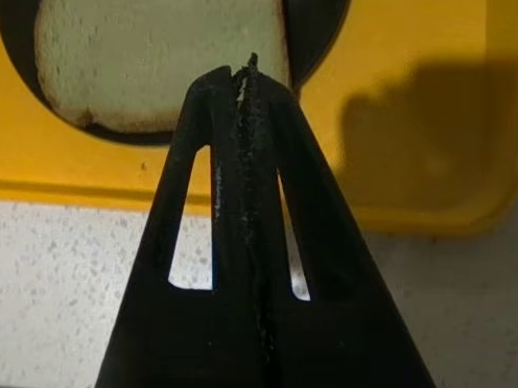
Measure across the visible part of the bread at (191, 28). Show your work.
True size ≈ 13.6 cm
Edge pixels: (37, 59), (283, 11)
Size in pixels = √((283 − 37)² + (59 − 11)²) = 251 px
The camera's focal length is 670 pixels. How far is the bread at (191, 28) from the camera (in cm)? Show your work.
Depth = focal length × true size ÷ size in pixels = 670 × 13.6 ÷ 251 = 36.3 cm
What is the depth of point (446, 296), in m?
0.337
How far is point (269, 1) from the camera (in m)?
0.345
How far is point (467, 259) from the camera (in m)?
0.338
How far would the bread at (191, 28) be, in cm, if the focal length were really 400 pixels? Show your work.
Depth = focal length × true size ÷ size in pixels = 400 × 13.6 ÷ 251 = 21.7 cm
